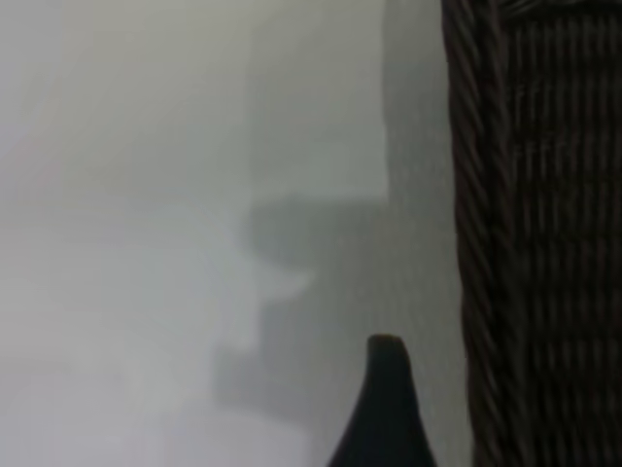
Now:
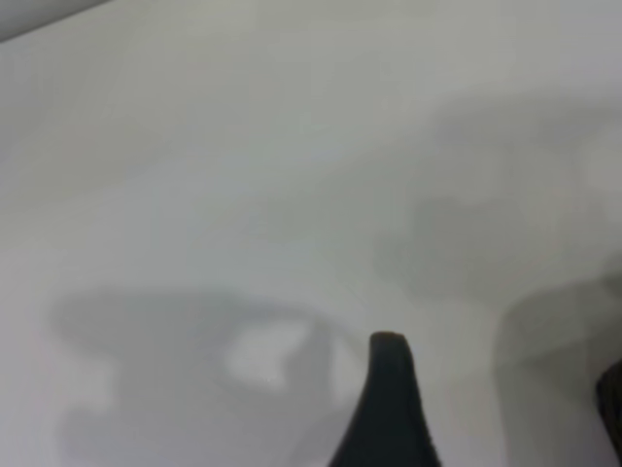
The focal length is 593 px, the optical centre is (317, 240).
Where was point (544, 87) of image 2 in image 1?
out of view
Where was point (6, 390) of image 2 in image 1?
out of view
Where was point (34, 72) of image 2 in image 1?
out of view
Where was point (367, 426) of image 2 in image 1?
on the gripper
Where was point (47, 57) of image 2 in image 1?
out of view
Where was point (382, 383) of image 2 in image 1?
on the gripper
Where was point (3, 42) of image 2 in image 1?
out of view
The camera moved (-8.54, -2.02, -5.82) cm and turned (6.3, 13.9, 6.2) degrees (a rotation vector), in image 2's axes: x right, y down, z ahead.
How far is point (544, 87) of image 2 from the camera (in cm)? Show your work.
Same point in image 1: out of view, so can't triangulate
Estimated depth ≈ 39.0 cm
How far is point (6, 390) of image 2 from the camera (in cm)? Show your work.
Same point in image 1: out of view, so can't triangulate
Estimated depth ≈ 30.5 cm
